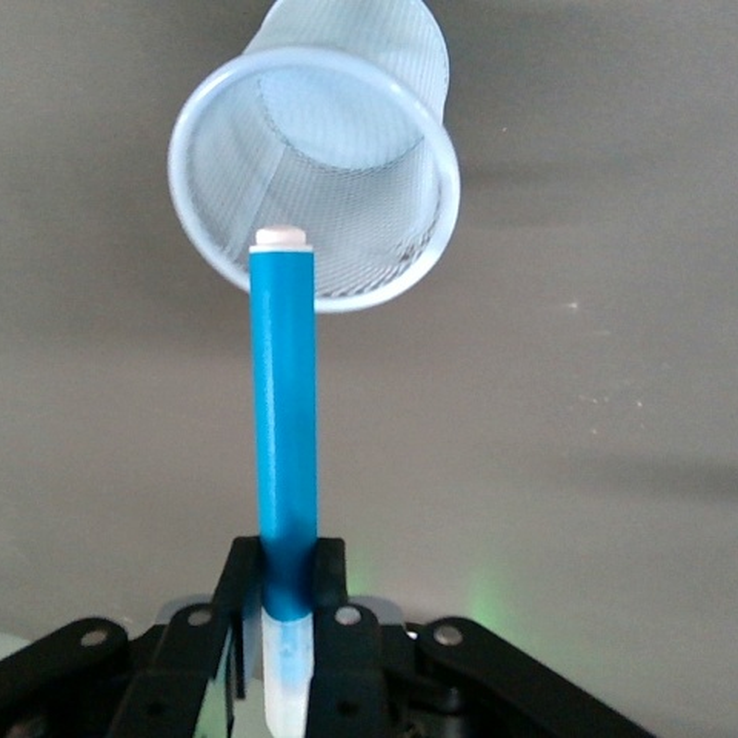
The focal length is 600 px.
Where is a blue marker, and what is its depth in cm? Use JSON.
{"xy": [282, 257], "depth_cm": 13.1}
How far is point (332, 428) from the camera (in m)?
0.42
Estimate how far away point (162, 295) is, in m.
0.36
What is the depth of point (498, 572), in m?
0.52
